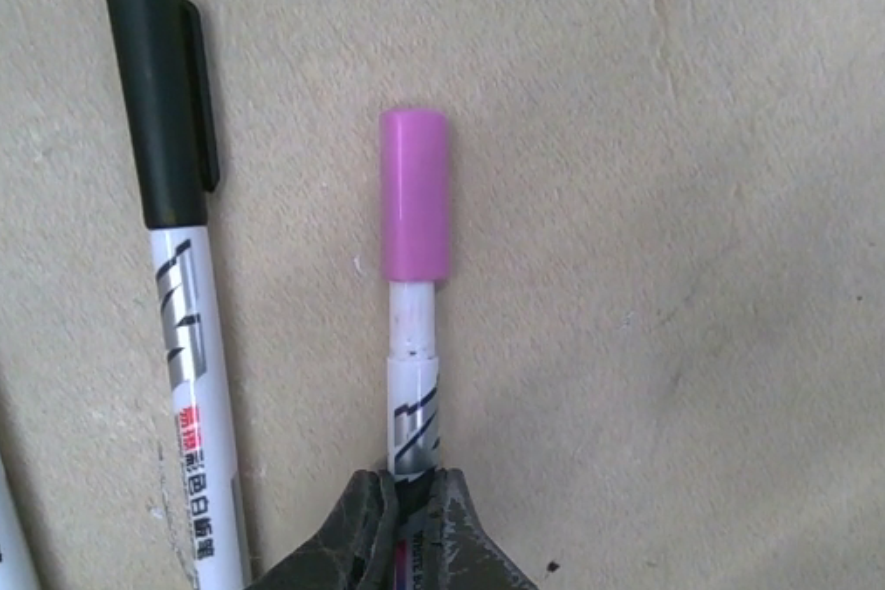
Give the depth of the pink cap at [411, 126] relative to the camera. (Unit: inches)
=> Maybe 5.1 in.
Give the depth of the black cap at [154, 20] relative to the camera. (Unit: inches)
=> Maybe 4.8 in.
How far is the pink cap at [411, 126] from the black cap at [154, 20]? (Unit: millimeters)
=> Somewhere around 45 mm.
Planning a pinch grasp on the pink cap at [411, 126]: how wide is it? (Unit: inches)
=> 0.5 in, roughly.
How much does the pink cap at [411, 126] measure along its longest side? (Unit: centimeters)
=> Approximately 3.0 cm.
